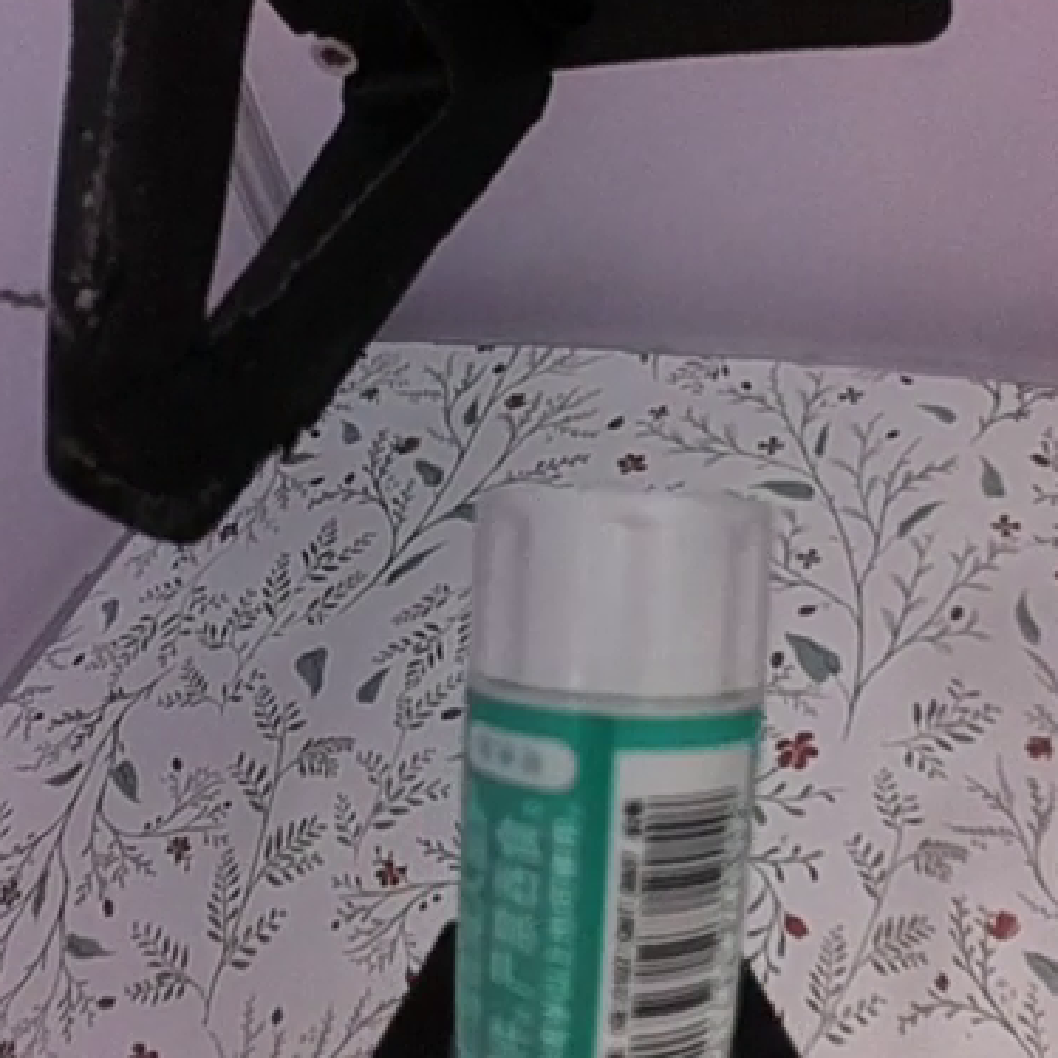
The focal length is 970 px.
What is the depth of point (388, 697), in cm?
45.7
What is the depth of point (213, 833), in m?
0.415
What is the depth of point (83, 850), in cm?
41.8
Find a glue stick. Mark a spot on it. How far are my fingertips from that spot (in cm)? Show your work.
Where the fingertips would meet: pixel (581, 954), depth: about 9.4 cm
Glue stick: pixel (620, 603), depth: about 5.2 cm
Ahead = object depth - fingertip depth = 5.2 - 9.4 = -4.2 cm
Right of the fingertips: about 0.2 cm
Down from the fingertips: about -4.4 cm
Straight-line distance = sqrt(ahead^2 + right^2 + down^2) = sqrt((-4.2)^2 + 0.2^2 + (-4.4)^2) = 6.1 cm
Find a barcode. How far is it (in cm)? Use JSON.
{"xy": [677, 852], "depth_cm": 5.1}
